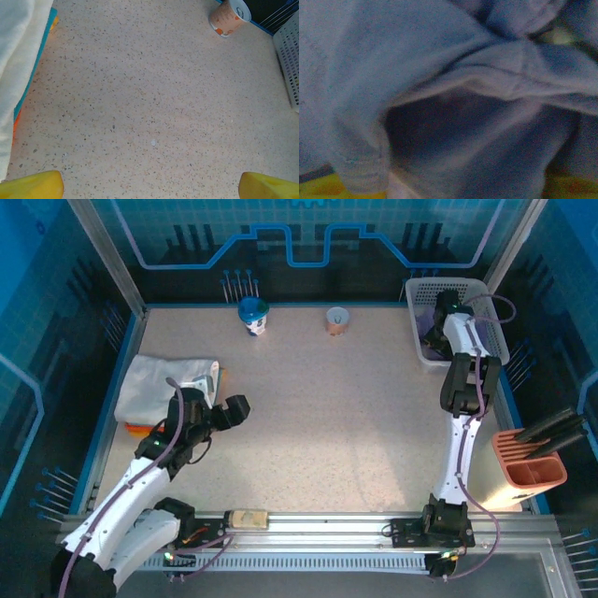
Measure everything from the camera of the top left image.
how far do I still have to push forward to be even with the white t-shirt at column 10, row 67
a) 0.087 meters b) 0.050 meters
a) 0.087 meters
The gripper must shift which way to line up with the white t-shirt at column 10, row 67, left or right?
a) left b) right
a) left
